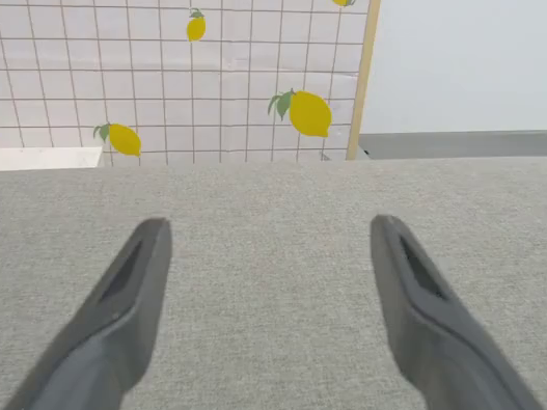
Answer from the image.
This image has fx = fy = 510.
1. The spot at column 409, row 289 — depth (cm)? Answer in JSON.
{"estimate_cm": 8.7}
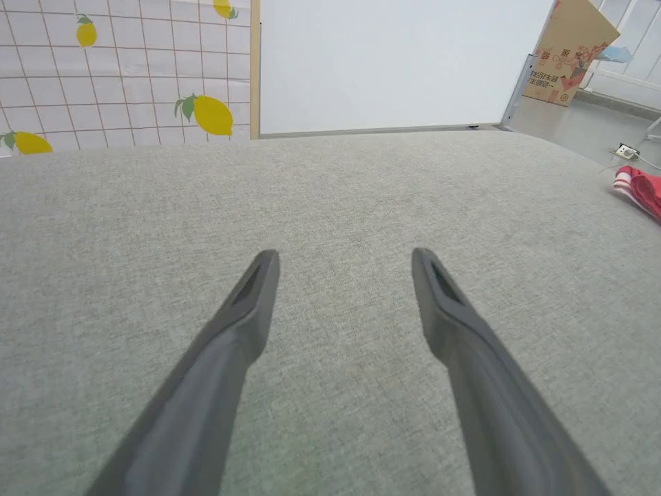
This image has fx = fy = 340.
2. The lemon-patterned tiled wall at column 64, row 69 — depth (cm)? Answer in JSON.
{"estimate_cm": 57.1}
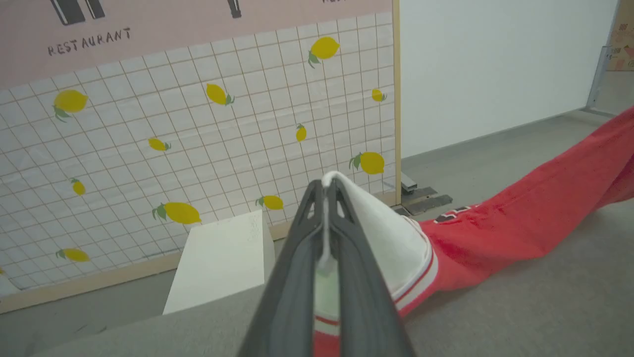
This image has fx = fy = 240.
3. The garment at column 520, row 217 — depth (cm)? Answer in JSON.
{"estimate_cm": 23.6}
